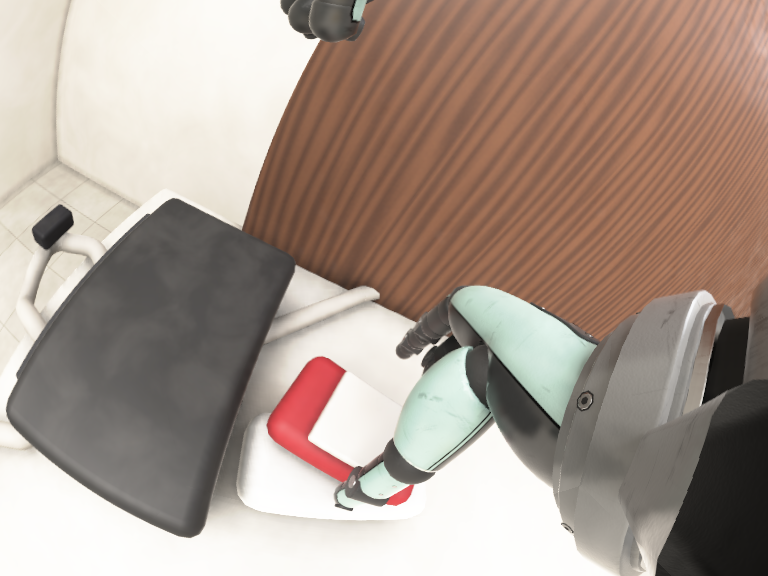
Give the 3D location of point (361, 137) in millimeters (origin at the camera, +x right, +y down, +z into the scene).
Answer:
(-22, -144, 254)

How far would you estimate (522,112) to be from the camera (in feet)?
0.717

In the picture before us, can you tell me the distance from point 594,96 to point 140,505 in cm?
46.9

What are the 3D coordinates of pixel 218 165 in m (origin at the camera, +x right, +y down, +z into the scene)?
(-0.624, -0.462, 0.913)

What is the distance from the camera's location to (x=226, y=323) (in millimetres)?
192

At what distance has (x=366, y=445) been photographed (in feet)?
0.577

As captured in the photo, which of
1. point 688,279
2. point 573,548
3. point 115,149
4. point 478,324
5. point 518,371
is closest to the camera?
point 518,371

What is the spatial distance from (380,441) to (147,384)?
160mm

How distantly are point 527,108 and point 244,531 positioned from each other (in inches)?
17.33

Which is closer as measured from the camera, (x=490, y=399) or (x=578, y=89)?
(x=490, y=399)

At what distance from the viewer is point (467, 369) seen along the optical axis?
0.279 ft

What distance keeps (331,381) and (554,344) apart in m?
0.170

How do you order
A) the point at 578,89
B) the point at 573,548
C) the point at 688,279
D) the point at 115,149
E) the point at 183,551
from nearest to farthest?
the point at 183,551 < the point at 578,89 < the point at 573,548 < the point at 688,279 < the point at 115,149

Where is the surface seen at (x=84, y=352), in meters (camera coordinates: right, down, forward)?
(-0.192, 0.041, 0.113)

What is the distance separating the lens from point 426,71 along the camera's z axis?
0.206m

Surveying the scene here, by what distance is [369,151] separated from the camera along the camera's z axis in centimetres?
26.4

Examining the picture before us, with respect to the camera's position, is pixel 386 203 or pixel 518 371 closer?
pixel 518 371

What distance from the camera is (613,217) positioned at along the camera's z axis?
27.5 cm

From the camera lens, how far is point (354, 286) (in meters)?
0.388

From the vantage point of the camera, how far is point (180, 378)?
149 mm

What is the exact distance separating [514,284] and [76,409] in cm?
45.3

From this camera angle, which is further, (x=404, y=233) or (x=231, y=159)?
(x=231, y=159)

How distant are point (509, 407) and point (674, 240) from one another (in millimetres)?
461
